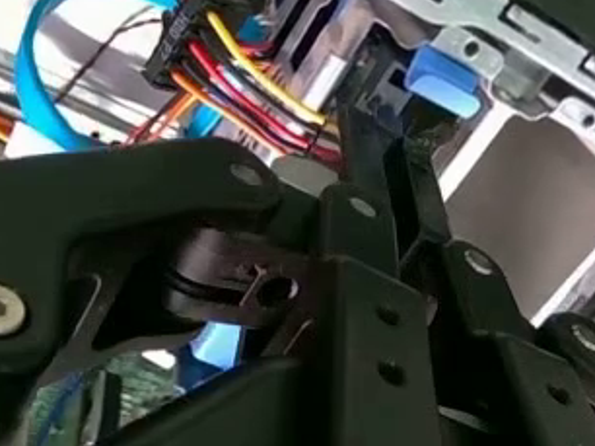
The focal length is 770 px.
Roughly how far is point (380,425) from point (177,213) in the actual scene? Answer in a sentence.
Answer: It's about 1.5 inches.
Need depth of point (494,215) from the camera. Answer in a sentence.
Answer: I'd say 10.7 inches.
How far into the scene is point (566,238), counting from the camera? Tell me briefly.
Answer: Maybe 9.0 inches.
